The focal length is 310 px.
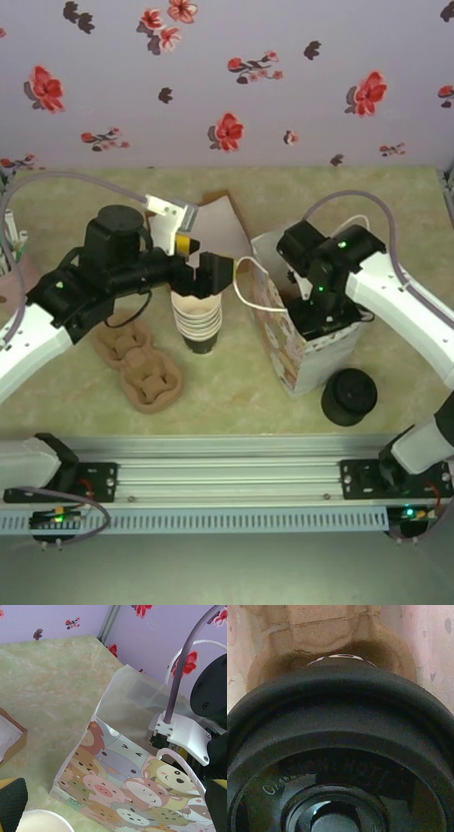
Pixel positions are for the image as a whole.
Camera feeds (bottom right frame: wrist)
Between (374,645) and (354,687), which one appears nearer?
(354,687)

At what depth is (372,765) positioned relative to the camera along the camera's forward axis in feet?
0.256

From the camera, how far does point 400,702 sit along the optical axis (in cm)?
8.6

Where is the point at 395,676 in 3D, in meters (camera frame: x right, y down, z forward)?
(0.015, -0.012, 0.087)

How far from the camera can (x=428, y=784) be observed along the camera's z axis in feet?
0.257

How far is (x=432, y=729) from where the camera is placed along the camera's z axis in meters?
0.089

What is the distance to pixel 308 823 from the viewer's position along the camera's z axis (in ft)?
0.272

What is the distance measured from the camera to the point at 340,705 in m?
0.082

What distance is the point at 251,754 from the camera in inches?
2.95

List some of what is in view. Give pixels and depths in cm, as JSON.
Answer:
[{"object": "takeout coffee", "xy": [343, 783], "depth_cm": 7.9}]

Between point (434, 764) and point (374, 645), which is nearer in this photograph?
point (434, 764)

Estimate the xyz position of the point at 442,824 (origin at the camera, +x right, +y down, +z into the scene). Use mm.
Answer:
(28, 29, 84)

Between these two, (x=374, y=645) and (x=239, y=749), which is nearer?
(x=239, y=749)

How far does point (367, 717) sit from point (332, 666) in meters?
0.019

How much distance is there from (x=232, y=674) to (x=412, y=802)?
0.149m

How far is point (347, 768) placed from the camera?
7.8cm

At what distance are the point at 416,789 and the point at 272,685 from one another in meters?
0.048
